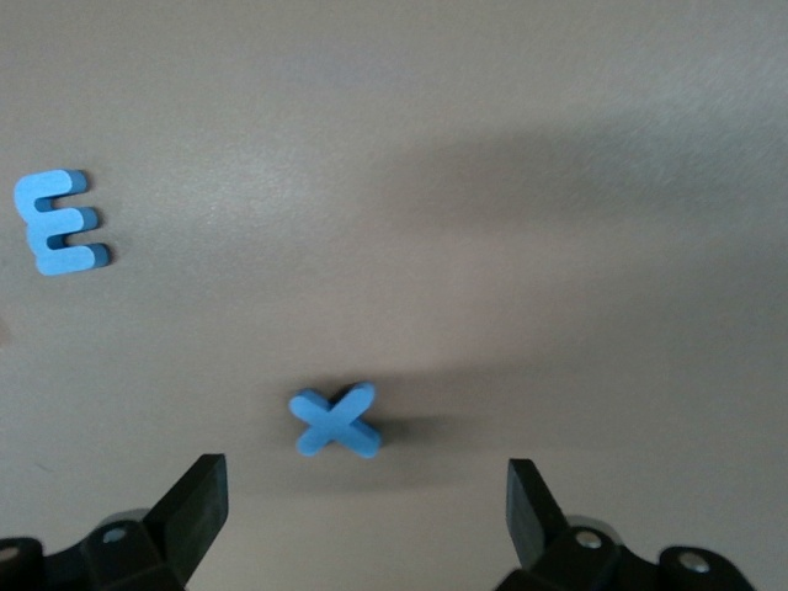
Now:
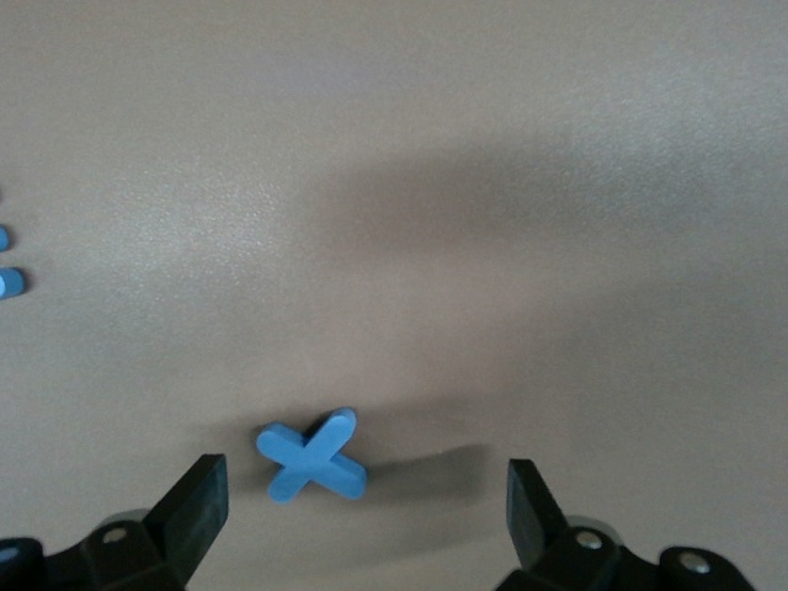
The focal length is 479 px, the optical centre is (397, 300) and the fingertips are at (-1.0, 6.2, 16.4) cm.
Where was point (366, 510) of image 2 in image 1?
[379, 464]
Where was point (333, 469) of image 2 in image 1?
[352, 432]
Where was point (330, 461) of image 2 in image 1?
[350, 425]
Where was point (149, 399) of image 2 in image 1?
[203, 360]
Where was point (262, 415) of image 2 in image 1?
[296, 382]
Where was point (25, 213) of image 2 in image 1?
[112, 199]
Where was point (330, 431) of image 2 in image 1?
[351, 401]
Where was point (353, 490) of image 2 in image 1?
[368, 451]
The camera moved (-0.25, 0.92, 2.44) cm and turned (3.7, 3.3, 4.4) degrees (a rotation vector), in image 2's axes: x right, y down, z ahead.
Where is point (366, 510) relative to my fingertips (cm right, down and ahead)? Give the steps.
Same point in image 1: (379, 464)
Lens distortion: small
Corrected for the turn = (379, 464) rotated by (-3.7, -3.3, -4.4) degrees = (365, 502)
Shift in y = 502 - 510 = -8 px, too small to triangulate
Estimated depth ≈ 16.5 cm
Right of the camera = (x - centre x) * depth / focal length = (366 - 397) * 16.5 / 479 = -1.1 cm
Down from the camera = (y - centre y) * depth / focal length = (510 - 300) * 16.5 / 479 = 7.2 cm
Offset = (right, down, depth) - fingertips = (-1.1, 7.2, 16.5) - (-1.0, 6.2, 16.4) = (-0.1, 1.0, 0.1) cm
Is that point where the fingertips would close? maybe
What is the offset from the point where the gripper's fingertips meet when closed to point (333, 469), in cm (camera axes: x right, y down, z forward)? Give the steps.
Same point in image 1: (352, 432)
Lens distortion: small
Corrected for the turn = (352, 432) rotated by (-3.7, -3.3, -4.4) degrees = (335, 471)
Shift in x = 335 - 333 = 2 px, too small to triangulate
Estimated depth ≈ 15.4 cm
Right of the camera = (x - centre x) * depth / focal length = (333 - 397) * 15.4 / 479 = -2.1 cm
Down from the camera = (y - centre y) * depth / focal length = (469 - 300) * 15.4 / 479 = 5.4 cm
Offset = (right, down, depth) - fingertips = (-2.1, 5.4, 15.4) - (-1.0, 6.2, 16.4) = (-1.1, -0.8, -1.0) cm
Is that point where the fingertips would close? yes
